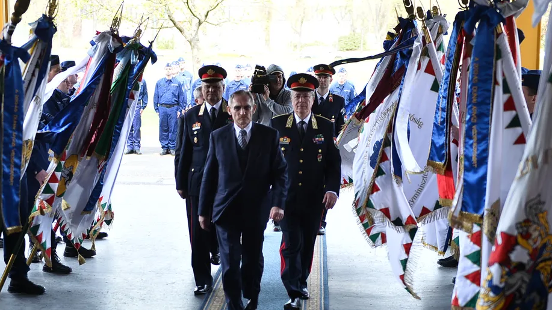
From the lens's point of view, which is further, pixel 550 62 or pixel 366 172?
pixel 366 172

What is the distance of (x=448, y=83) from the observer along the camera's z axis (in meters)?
3.97

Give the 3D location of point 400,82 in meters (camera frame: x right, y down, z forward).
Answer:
(0.96, -0.56, 5.49)

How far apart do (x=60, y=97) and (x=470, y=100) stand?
14.6 ft

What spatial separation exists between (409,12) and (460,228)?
8.10 ft

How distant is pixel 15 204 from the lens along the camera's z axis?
3.93 meters

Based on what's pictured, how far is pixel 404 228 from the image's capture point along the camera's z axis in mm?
5305

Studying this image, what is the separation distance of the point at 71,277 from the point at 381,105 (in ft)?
10.4

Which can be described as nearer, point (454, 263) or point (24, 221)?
point (24, 221)

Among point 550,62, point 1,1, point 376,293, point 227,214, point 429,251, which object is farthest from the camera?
point 1,1

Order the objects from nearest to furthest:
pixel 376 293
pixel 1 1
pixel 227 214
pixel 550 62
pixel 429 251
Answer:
pixel 550 62, pixel 227 214, pixel 376 293, pixel 429 251, pixel 1 1

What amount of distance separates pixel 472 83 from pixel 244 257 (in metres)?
2.39

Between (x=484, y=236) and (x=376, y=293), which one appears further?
(x=376, y=293)

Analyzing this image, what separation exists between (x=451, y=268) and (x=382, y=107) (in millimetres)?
2091

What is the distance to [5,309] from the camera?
18.1ft

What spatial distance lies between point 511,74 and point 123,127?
136 inches

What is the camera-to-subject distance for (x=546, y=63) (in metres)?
2.98

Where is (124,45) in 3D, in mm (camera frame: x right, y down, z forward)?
(-1240, -902, 5818)

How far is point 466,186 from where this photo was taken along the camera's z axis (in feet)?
11.1

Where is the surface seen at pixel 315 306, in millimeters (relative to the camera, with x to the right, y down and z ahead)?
(317, 1206, 5658)

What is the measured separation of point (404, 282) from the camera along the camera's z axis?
17.0 feet

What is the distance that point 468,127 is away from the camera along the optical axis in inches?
137

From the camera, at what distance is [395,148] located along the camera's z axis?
5.36 metres
